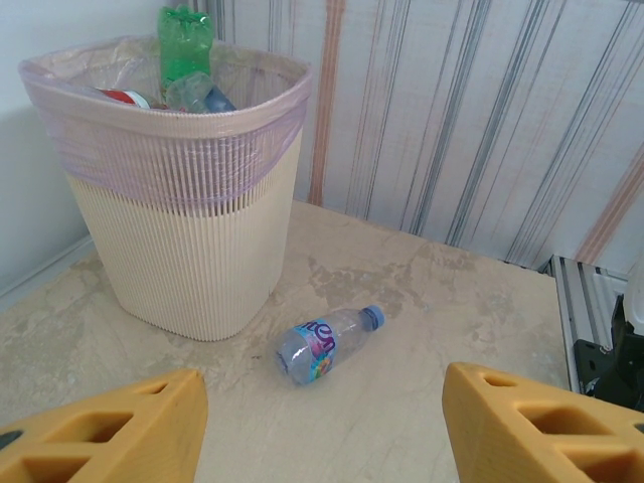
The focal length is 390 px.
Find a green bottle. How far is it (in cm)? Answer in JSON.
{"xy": [186, 34], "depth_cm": 45.7}
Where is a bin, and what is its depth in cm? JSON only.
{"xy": [184, 195], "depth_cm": 35.1}
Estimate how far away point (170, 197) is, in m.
0.351
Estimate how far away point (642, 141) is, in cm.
58.2
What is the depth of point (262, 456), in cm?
39.2
